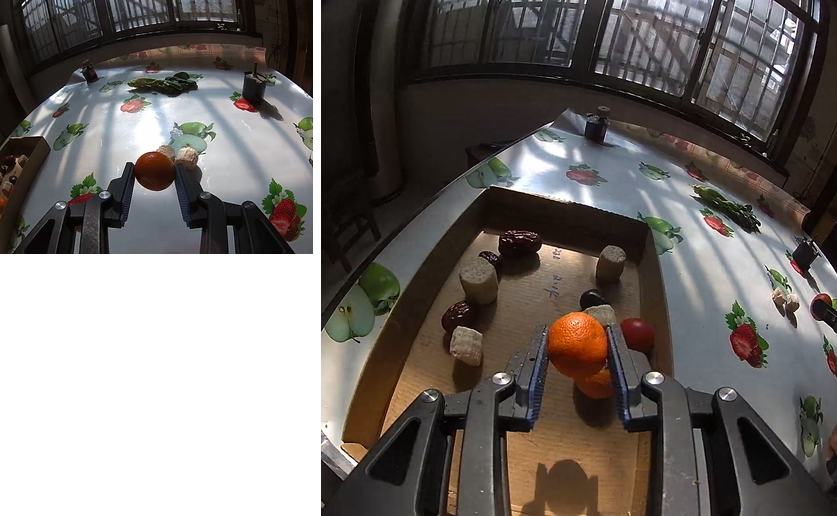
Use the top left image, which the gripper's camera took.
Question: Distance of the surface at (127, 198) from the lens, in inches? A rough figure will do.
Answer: Approximately 3in.

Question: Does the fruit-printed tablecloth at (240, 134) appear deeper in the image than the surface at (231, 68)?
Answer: No.

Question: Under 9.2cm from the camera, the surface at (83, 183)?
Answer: No.

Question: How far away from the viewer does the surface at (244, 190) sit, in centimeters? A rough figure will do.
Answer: About 15cm.

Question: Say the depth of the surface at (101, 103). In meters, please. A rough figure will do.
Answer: The depth is 0.39m.

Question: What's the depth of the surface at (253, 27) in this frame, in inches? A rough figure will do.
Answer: Close to 32in.

